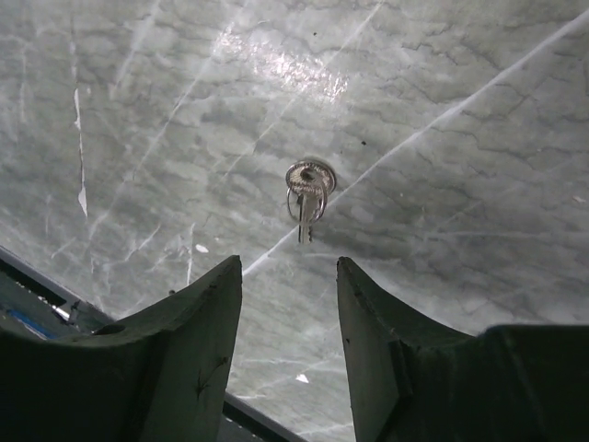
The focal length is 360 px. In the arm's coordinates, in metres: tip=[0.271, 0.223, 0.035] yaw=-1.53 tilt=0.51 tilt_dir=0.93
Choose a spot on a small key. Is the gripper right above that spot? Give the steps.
Small key: at (307, 202)
Where the gripper would land: (310, 234)
Offset right in the picture ≈ -0.001 m
Offset up in the picture ≈ 0.016 m
Picture right, in the arm's axes = (cos(yaw), sin(yaw)) = (cos(-1.53), sin(-1.53)) = (0.041, -0.999)
Picture up, in the arm's axes = (-sin(yaw), cos(yaw)) = (0.999, 0.041)
Move = offset right · picture right + offset up · picture up = -0.001 · (0.041, -0.999) + 0.016 · (0.999, 0.041) = (0.016, 0.002) m
Target = tip + move = (0.271, 0.223) + (0.016, 0.002) = (0.287, 0.225) m
Distance to move = √(0.016² + 0.002²) = 0.016 m
Lined up (within 0.02 m)? 0.016 < 0.02, so yes
